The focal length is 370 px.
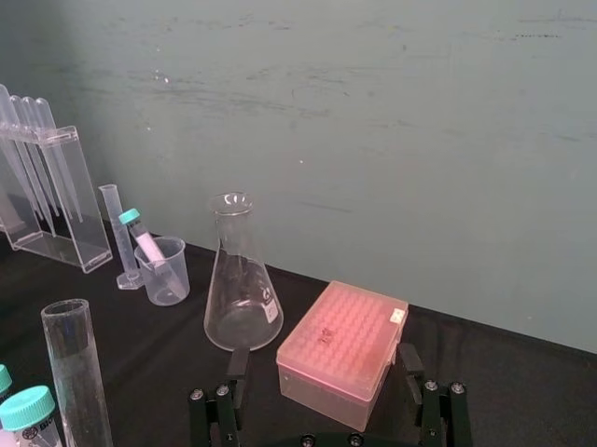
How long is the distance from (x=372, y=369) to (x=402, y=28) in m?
0.491

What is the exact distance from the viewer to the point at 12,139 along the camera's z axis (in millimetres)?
452

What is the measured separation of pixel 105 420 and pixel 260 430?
5.84 inches

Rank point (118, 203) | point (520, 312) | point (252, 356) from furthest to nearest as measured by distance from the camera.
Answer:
point (520, 312), point (118, 203), point (252, 356)

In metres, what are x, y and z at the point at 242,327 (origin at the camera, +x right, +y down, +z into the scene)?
(-0.059, 0.097, 0.364)

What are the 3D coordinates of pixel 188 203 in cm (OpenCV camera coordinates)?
(-28.3, -6.5, 91.7)

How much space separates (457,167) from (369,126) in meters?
0.160

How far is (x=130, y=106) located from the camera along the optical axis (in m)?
0.865

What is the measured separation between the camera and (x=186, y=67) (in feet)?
2.447

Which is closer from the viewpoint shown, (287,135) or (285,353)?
(285,353)

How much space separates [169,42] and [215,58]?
0.119m

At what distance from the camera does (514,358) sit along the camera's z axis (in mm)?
367

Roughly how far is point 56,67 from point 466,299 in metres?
1.106

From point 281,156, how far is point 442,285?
40.0cm

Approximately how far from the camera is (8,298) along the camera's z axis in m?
0.451

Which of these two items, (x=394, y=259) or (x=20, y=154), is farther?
(x=394, y=259)

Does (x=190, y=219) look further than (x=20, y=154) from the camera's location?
Yes

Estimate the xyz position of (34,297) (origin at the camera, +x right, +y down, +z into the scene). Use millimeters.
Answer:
(-333, 85, 453)

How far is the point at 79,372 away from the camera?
17.4 centimetres

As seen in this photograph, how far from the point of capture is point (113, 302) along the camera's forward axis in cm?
44.7

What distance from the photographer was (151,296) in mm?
437

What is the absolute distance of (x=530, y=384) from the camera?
1.115ft

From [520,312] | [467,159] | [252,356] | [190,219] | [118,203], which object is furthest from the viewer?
[190,219]
